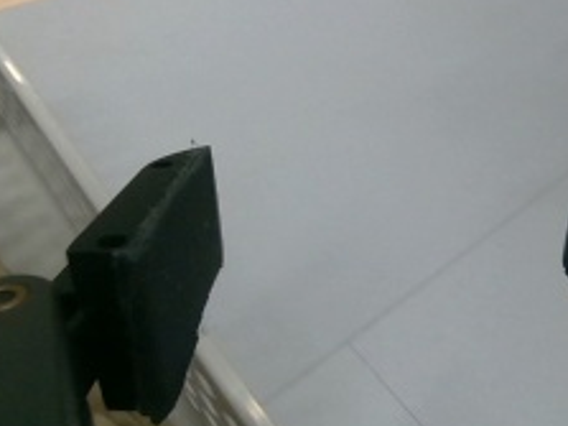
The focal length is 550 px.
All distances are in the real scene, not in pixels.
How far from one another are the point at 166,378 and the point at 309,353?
150mm

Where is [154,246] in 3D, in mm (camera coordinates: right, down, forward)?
(-18, 5, 84)

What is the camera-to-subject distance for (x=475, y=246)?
0.867 ft

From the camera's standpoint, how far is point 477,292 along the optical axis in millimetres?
249

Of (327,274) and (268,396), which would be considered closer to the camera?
(268,396)

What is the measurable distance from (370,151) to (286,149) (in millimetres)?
46

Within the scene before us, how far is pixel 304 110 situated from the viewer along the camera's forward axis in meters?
0.32

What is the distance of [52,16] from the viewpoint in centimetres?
36.4

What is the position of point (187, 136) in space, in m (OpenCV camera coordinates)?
(-0.050, -0.040, 0.305)

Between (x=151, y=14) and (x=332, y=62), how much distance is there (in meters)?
0.12

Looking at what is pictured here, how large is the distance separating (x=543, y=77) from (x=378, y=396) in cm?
24.3

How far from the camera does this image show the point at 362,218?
27.4 cm

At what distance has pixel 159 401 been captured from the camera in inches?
3.40

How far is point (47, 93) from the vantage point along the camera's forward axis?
0.32 m

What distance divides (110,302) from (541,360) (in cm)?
20.8

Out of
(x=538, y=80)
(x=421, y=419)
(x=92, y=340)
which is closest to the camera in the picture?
(x=92, y=340)

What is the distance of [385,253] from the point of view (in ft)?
0.86

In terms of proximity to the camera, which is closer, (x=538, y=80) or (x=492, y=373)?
(x=492, y=373)

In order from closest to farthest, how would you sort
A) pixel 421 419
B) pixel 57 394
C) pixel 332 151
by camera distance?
1. pixel 57 394
2. pixel 421 419
3. pixel 332 151

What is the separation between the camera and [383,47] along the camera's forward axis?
35.8 cm

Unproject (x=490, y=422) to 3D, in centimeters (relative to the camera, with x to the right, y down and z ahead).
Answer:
(8.4, 8.5, 21.2)

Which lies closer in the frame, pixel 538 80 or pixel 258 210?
pixel 258 210

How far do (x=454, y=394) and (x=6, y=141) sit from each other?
246 millimetres
